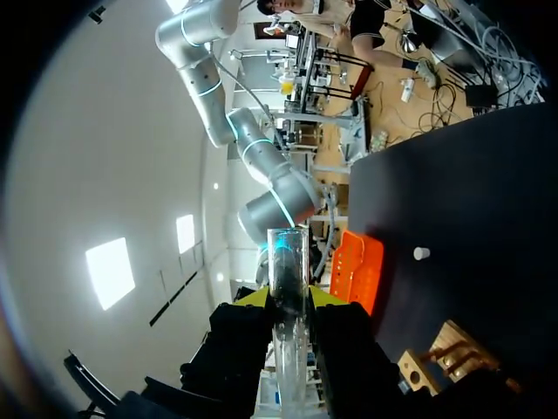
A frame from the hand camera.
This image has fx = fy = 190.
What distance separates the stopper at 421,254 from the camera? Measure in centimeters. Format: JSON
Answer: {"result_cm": 24.6}
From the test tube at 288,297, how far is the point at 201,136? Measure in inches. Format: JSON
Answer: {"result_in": 158.8}
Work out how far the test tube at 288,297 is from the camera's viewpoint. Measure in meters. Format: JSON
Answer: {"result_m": 0.100}
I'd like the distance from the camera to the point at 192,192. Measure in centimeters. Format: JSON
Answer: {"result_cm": 314.1}
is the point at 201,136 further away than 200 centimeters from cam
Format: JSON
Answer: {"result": true}
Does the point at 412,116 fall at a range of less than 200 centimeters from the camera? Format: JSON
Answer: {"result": true}
